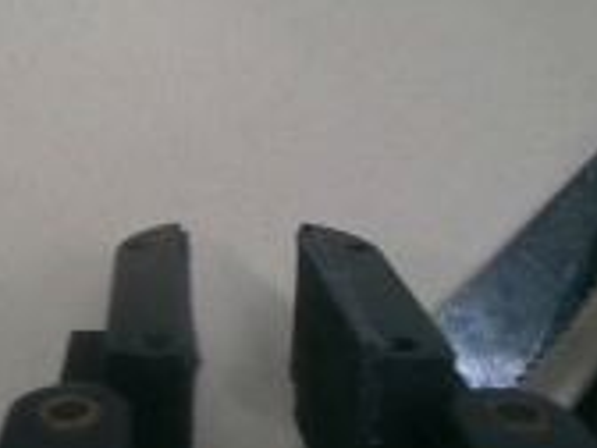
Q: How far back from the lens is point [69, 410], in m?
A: around 0.068 metres
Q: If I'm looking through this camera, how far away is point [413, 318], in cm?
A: around 8.1 centimetres
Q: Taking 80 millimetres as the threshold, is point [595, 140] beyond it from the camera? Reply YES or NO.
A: YES
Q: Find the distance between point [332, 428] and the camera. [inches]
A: around 3.2 inches
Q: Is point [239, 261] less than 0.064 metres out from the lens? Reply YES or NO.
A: NO
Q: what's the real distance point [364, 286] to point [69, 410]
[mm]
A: around 35 millimetres
